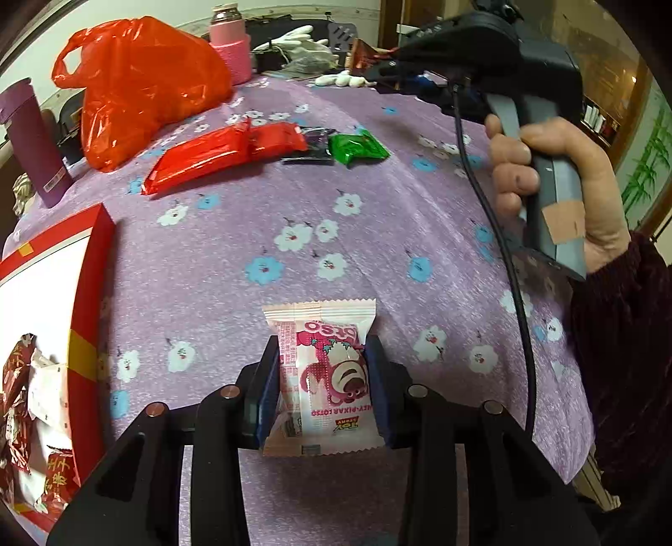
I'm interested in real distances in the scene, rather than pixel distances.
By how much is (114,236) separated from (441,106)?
1.033 feet

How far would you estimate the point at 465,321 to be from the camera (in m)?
0.136

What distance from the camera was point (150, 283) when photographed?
14.8cm

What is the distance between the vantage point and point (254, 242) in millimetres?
167

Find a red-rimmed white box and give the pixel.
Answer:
(85, 294)

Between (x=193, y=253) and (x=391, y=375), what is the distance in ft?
0.477

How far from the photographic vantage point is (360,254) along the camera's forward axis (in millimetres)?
163

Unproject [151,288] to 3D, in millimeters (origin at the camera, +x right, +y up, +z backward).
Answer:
(-114, -9, -145)

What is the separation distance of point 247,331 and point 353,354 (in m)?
0.060

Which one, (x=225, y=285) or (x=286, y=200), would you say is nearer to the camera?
(x=225, y=285)

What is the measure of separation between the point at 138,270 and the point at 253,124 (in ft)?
0.683

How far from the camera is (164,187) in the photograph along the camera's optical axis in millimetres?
188

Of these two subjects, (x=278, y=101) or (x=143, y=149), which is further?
(x=278, y=101)

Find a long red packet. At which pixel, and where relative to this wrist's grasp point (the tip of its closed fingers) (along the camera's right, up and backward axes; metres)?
(219,153), offset (-0.085, 0.135, -0.052)

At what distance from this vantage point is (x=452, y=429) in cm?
5.7

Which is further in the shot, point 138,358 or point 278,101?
point 278,101

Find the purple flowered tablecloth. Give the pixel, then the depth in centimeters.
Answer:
(378,234), 17.2 centimeters

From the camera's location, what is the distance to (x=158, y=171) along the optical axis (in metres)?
0.189

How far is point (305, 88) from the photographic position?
0.300 metres

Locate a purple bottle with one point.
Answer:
(31, 142)

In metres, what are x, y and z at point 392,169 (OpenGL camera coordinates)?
(0.062, 0.095, -0.213)

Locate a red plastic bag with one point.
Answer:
[142,84]

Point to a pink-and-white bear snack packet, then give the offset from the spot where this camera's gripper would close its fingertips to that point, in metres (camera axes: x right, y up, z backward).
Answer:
(325,373), offset (0.001, -0.006, 0.029)
